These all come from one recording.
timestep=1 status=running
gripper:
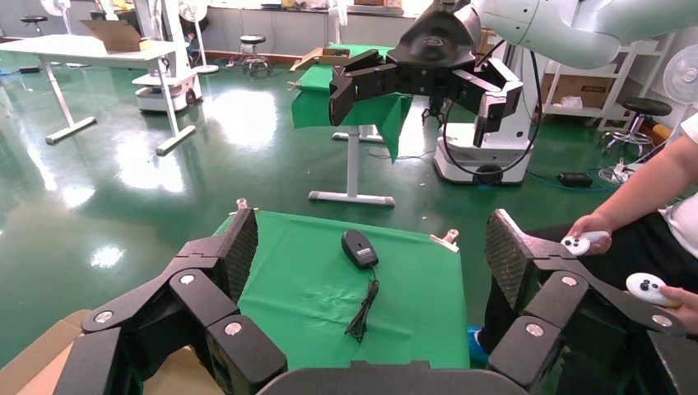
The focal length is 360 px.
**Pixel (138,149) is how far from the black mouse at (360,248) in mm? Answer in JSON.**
{"value_mm": 2595}

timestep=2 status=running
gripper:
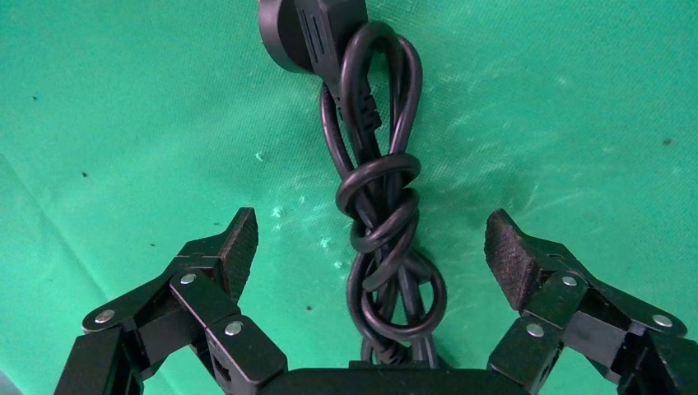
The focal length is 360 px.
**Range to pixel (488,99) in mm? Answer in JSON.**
{"value_mm": 155}

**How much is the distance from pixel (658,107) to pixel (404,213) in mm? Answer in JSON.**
{"value_mm": 113}

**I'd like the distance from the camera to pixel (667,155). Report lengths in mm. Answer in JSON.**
{"value_mm": 151}

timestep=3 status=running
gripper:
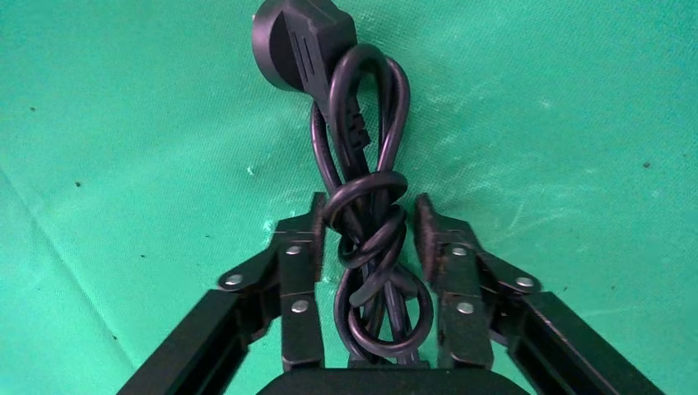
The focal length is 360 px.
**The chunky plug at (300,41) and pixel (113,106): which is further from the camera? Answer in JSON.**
{"value": "pixel (113,106)"}

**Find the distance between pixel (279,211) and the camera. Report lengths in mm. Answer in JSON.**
{"value_mm": 188}

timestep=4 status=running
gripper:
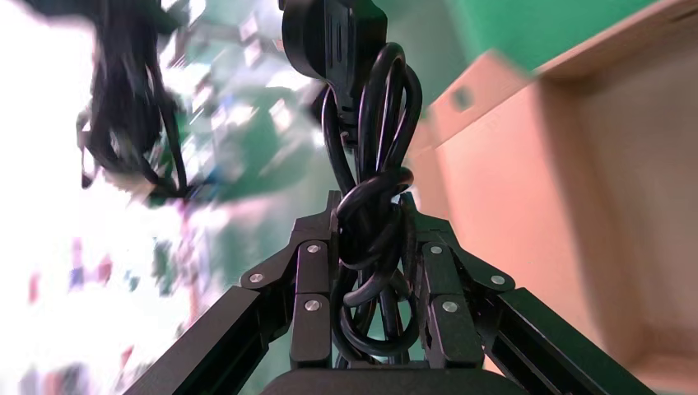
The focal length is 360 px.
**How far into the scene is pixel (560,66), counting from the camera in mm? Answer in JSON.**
{"value_mm": 277}

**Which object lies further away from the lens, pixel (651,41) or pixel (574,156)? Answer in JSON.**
{"value": "pixel (574,156)"}

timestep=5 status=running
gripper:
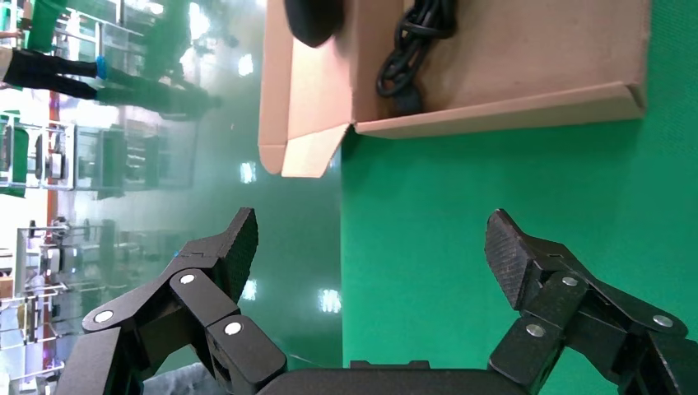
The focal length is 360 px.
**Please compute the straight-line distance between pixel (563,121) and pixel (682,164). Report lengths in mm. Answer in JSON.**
{"value_mm": 61}

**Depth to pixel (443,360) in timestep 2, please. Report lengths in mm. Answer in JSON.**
{"value_mm": 211}

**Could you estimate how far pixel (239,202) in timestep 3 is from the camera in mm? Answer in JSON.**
{"value_mm": 190}

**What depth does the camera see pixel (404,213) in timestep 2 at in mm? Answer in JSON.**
{"value_mm": 144}

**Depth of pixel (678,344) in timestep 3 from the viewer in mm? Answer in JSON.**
{"value_mm": 178}

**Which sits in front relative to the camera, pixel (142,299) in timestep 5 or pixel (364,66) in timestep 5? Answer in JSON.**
{"value": "pixel (142,299) in timestep 5"}

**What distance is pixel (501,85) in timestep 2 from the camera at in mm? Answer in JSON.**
{"value_mm": 152}

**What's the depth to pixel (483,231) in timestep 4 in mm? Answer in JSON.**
{"value_mm": 411}

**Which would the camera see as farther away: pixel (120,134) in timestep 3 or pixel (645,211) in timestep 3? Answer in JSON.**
{"value": "pixel (120,134) in timestep 3"}

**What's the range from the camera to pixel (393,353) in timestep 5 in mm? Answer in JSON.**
{"value_mm": 317}

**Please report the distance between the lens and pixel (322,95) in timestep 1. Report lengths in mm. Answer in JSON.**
{"value_mm": 1749}

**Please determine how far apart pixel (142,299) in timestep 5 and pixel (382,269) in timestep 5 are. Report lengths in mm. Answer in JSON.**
{"value_mm": 245}

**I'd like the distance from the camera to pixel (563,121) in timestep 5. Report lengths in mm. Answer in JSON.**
{"value_mm": 211}

